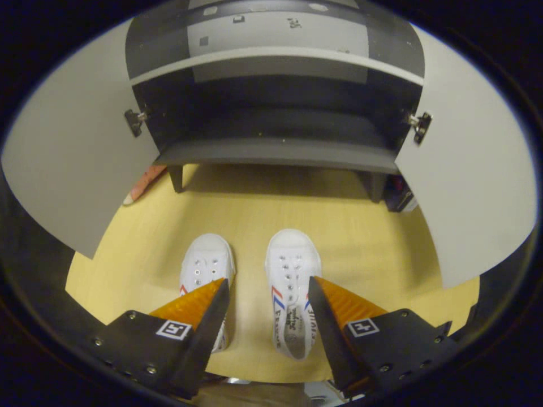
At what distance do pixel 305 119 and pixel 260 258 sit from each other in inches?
15.83

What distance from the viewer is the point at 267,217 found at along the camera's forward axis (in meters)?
0.357

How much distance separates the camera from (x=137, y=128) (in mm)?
223

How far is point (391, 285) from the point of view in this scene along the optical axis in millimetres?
249

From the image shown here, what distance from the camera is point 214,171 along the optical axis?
45.5 centimetres

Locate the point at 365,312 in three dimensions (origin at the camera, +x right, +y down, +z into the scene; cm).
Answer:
(5.9, 7.5, 8.1)

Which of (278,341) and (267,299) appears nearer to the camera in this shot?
(278,341)

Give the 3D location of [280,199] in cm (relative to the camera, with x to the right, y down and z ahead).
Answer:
(2.0, -1.0, 38.9)

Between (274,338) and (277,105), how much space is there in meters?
0.662

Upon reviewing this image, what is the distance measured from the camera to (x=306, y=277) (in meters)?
0.237

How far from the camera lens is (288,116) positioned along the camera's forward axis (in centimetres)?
44.9

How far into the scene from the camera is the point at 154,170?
0.400 meters

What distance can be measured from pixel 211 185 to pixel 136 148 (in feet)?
0.696

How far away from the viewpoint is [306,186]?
416 millimetres

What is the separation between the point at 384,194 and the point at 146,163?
527 millimetres

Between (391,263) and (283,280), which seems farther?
(391,263)

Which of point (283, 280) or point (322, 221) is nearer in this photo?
point (283, 280)
